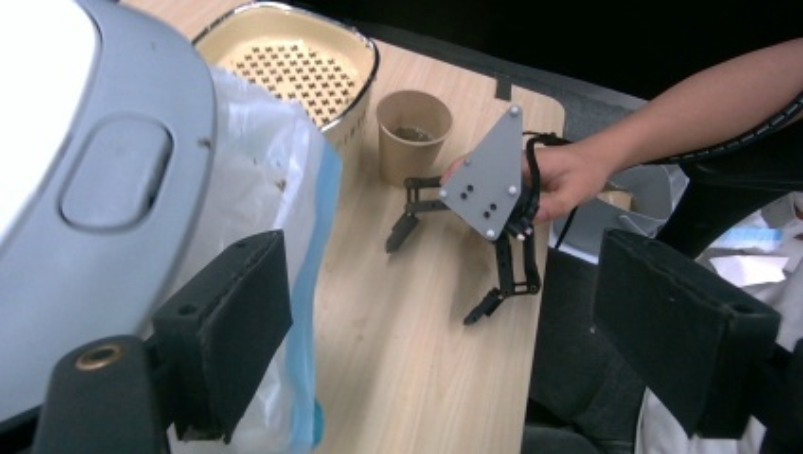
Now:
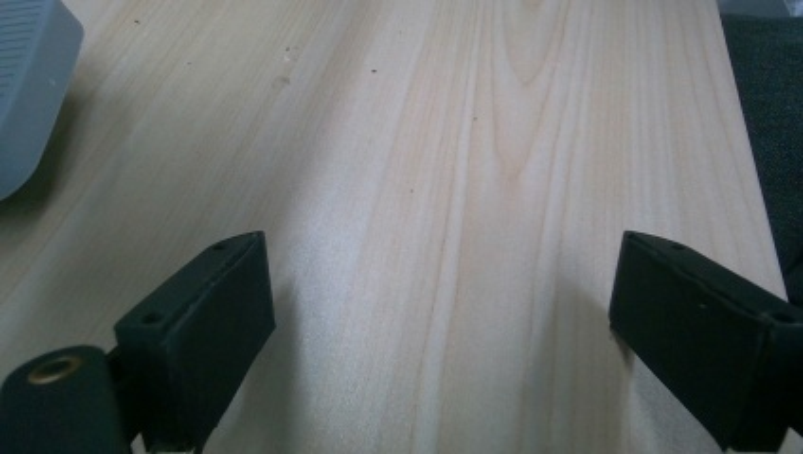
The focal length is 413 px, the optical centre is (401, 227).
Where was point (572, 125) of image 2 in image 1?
[467, 374]
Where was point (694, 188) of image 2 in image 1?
[504, 407]
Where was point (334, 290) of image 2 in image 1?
[376, 436]
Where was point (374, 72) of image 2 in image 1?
[396, 337]
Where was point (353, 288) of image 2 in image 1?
[382, 436]
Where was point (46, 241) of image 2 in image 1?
hidden
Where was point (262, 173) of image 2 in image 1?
[352, 384]
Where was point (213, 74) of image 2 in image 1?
[332, 330]
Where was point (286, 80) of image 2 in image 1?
[361, 337]
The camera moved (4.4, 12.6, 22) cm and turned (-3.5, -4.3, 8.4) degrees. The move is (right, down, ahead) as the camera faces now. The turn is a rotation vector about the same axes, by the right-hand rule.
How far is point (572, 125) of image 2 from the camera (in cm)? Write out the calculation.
In image 1: (467, 374)
Lens distortion: small
With the camera's turn undone = (467, 374) rotated by (3.5, 4.3, -8.4) degrees = (517, 335)
Disparity in y = 335 − 125 = 210 px
Pixels from centre = 335 − 227 = 108 px
Depth = (focal length × move down − pixels from centre × move ahead) ÷ disparity = (413 × 12.6 − 108 × 22) ÷ 210 = (5203.8 − 2376) ÷ 210 = 2827.8 ÷ 210 = 13.5 cm
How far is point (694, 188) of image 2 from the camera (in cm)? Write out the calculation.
In image 1: (504, 407)
Lens distortion: small
With the camera's turn undone = (504, 407) rotated by (3.5, 4.3, -8.4) degrees = (558, 363)
Disparity in y = 363 − 188 = 175 px
Pixels from centre = 363 − 227 = 136 px
Depth = (focal length × move down − pixels from centre × move ahead) ÷ disparity = (413 × 12.6 − 136 × 22) ÷ 175 = (5203.8 − 2992) ÷ 175 = 2211.8 ÷ 175 = 12.6 cm
